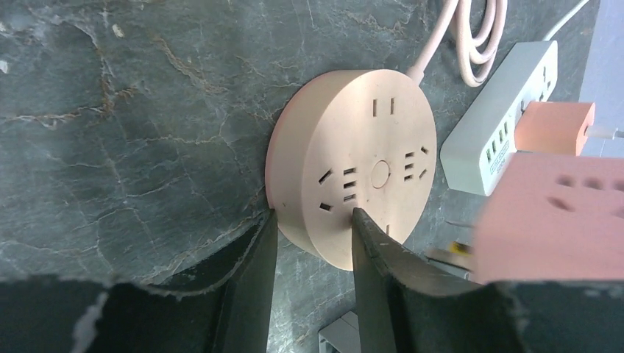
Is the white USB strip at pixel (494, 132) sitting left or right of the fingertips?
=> Right
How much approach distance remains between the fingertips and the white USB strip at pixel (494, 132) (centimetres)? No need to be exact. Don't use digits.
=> Nine centimetres
